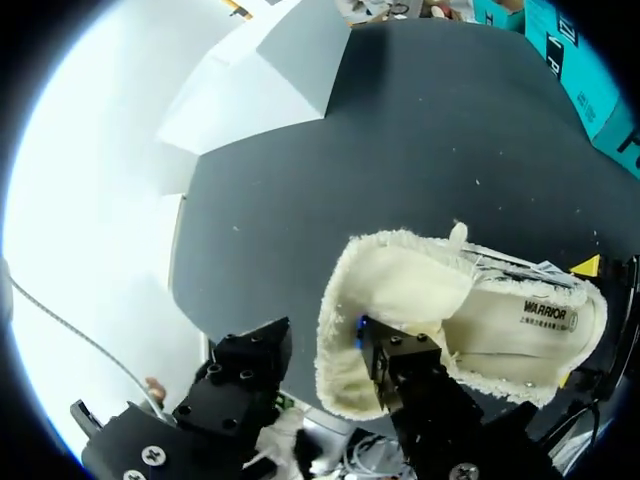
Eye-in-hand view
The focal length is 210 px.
Query: Say the depth of point <325, 209>. [metres] Answer in JSON.
Result: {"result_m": 0.233}
Query: depth of point <469, 190>
[metres] Answer in JSON.
Result: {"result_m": 0.162}
Query: depth from camera for point <176, 131>
[metres] Answer in JSON.
Result: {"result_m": 0.300}
